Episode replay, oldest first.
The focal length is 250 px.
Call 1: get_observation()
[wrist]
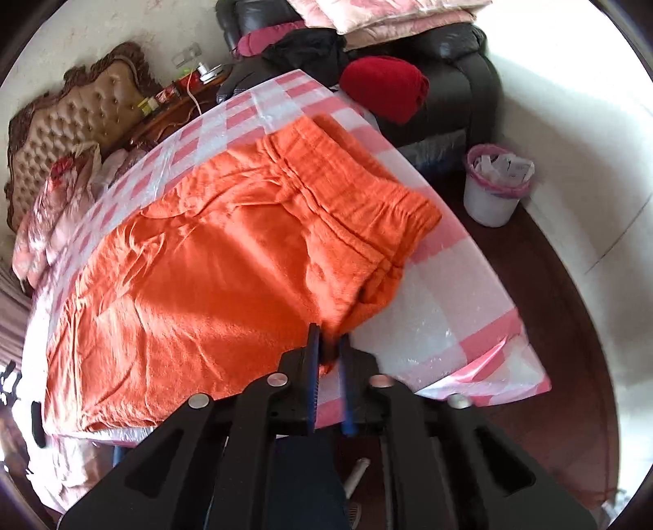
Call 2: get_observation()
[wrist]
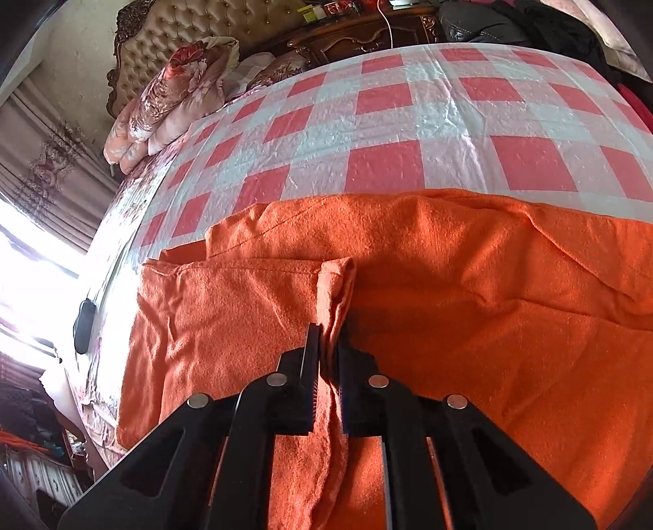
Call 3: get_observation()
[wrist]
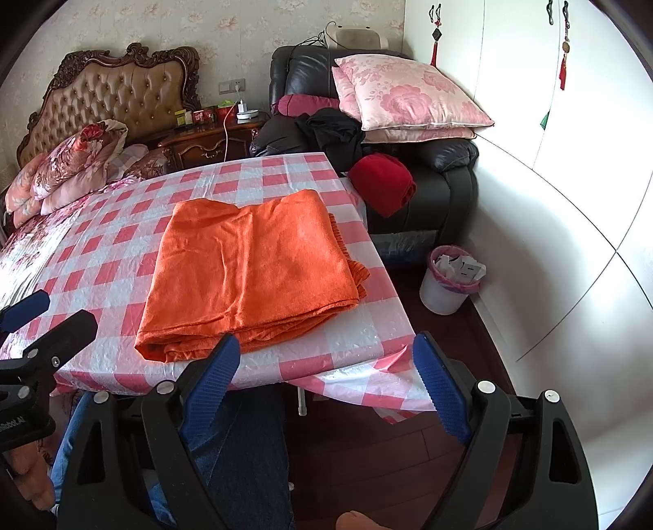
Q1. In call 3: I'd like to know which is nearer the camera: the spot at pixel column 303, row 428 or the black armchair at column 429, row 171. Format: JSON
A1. {"result": "spot at pixel column 303, row 428"}

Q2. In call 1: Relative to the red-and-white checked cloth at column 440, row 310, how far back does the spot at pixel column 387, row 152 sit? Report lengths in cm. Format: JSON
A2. {"result_cm": 7.1}

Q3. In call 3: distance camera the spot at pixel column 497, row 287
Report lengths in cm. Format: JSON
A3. {"result_cm": 85.2}

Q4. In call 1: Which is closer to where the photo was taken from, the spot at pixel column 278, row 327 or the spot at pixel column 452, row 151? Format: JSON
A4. {"result": "spot at pixel column 278, row 327"}

